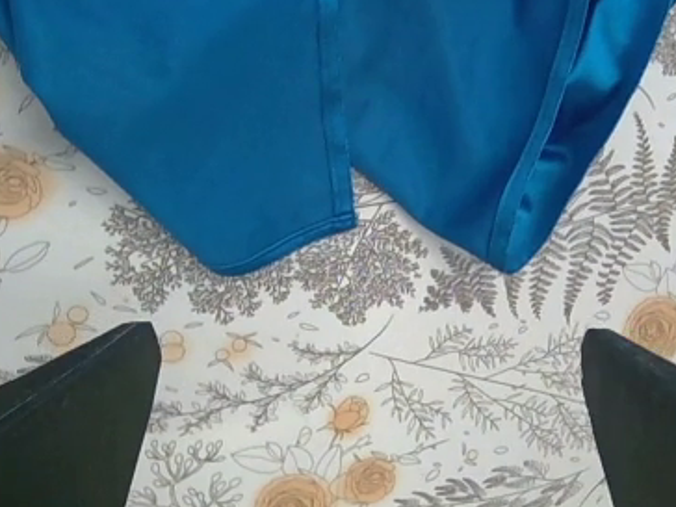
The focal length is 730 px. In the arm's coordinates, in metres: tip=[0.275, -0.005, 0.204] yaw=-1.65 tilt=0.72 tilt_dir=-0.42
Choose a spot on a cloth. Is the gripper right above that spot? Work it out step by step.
Cloth: pixel (428, 23)
Where the gripper would land: (257, 213)
Offset right in the image ~ 0.077 m
Offset up in the image ~ 0.081 m
Image right, in the arm's axes = (cos(yaw), sin(yaw)) = (cos(-1.65), sin(-1.65)) = (-0.079, -0.997)
Image up, in the arm's axes = (-sin(yaw), cos(yaw)) = (0.997, -0.079)
Move = offset right * image right + offset up * image up = 0.077 * (-0.079, -0.997) + 0.081 * (0.997, -0.079) = (0.075, -0.083) m
Goal = tip + move = (0.275, -0.005) + (0.075, -0.083) = (0.350, -0.088) m
Length of the move = sqrt(0.075**2 + (-0.083)**2) = 0.112 m
Lined up (within 0.02 m)? 0.112 >= 0.02, so no
